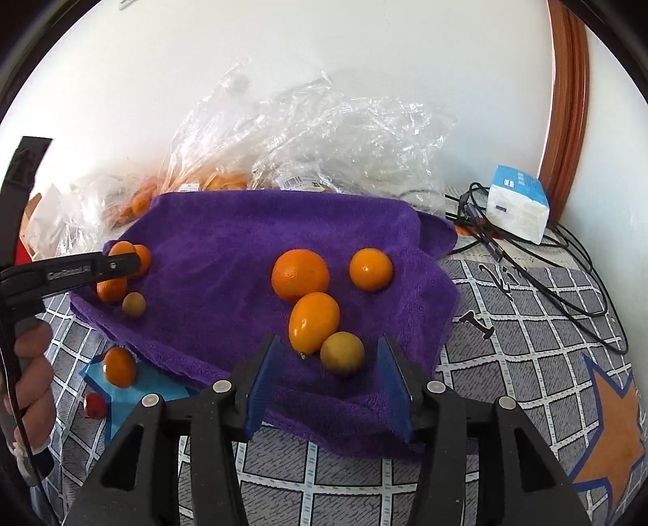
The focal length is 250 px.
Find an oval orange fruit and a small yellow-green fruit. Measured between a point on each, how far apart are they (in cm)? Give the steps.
Oval orange fruit: pixel (314, 321), depth: about 15.1 cm
Small yellow-green fruit: pixel (342, 352), depth: about 14.0 cm
Difference across the image: about 2.4 cm
Depth difference = 15.1 - 14.0 = 1.1 cm
Straight-line distance = sqrt(difference across the image^2 + depth difference^2) = sqrt(2.4^2 + 1.1^2) = 2.6 cm
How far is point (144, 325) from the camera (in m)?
0.18
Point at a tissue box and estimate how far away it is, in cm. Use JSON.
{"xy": [518, 202], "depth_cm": 23.5}
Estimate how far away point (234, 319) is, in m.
0.18
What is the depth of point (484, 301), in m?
0.18
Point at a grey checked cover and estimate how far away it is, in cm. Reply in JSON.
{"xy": [526, 356], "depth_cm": 14.1}
